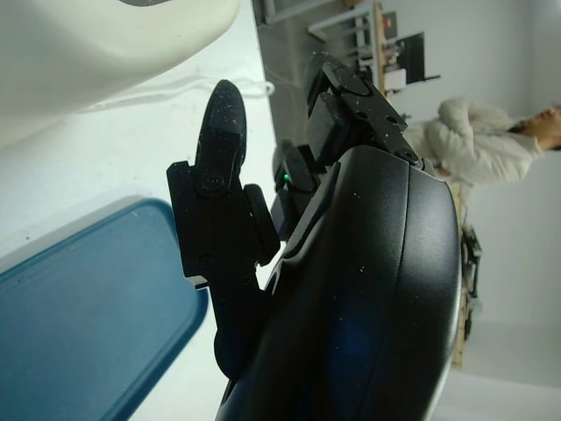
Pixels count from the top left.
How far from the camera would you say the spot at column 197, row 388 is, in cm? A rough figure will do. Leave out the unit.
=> 31
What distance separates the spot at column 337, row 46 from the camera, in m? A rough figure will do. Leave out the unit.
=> 3.81
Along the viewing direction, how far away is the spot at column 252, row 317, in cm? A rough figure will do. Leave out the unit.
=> 7
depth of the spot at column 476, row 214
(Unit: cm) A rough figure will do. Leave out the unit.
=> 377
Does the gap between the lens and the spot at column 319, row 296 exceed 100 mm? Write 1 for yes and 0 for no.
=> 0
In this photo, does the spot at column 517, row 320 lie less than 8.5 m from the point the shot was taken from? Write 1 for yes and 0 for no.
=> 1
